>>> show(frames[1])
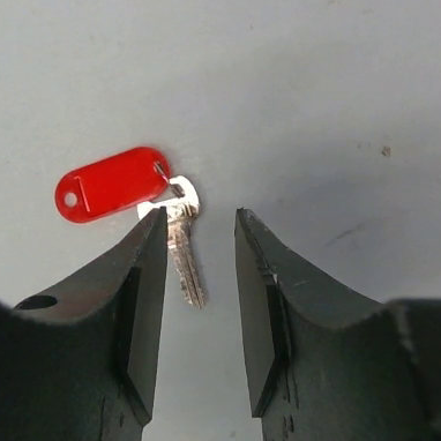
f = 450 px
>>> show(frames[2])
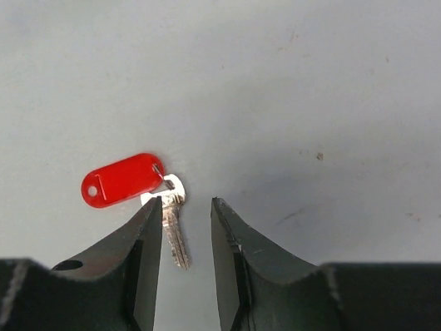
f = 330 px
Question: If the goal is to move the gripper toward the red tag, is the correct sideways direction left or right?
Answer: Left.

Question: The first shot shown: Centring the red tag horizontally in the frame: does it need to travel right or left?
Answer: Right.

